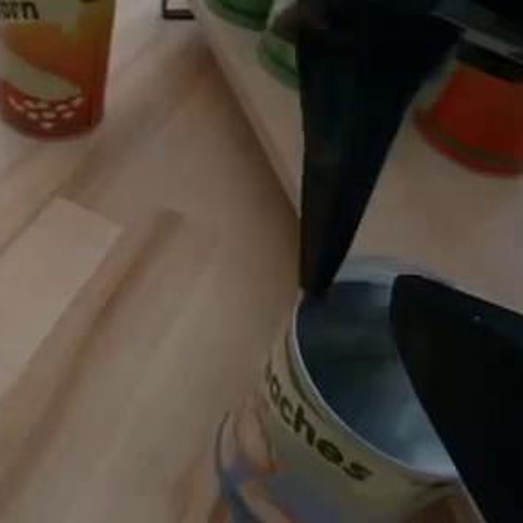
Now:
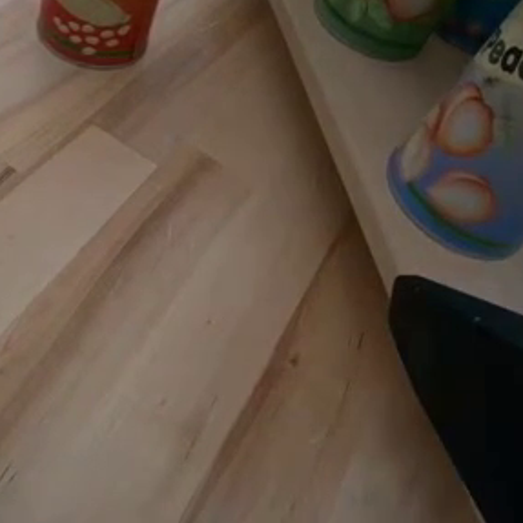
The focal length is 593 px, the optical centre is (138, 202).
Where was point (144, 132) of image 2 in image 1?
[109, 196]
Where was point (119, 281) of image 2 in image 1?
[97, 348]
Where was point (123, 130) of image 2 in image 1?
[87, 197]
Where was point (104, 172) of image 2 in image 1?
[73, 241]
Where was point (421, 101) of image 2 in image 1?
hidden
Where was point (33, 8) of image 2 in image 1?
out of view
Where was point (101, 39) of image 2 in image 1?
[57, 112]
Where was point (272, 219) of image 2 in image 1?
[241, 264]
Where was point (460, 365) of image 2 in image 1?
on the gripper
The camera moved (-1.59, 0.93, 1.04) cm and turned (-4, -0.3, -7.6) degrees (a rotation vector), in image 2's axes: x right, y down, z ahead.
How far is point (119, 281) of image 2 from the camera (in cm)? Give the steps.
Same point in image 1: (97, 348)
Lens distortion: small
Without the rotation = (97, 348) rotated by (4, 0.3, 7.6) degrees = (85, 298)
Disparity in x = 85 - 119 = -34 px
Pixels from centre = 85 - 138 = -53 px
Depth = (focal length × move right - pixels from centre × move ahead) / disparity = (593 × (-1.59) - (-53) × 1.04) / (-34) = (-942.87 - (-55.12)) / (-34) = -887.75 / (-34) = 26.1 cm
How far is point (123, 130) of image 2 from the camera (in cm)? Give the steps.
Same point in image 1: (87, 197)
Lens distortion: small
Without the rotation = (87, 197) rotated by (4, 0.3, 7.6) degrees = (94, 149)
Disparity in x = 94 - 123 = -29 px
Pixels from centre = 94 - 138 = -44 px
Depth = (focal length × move right - pixels from centre × move ahead) / disparity = (593 × (-1.59) - (-44) × 1.04) / (-29) = (-942.87 - (-45.76)) / (-29) = -897.11 / (-29) = 30.9 cm
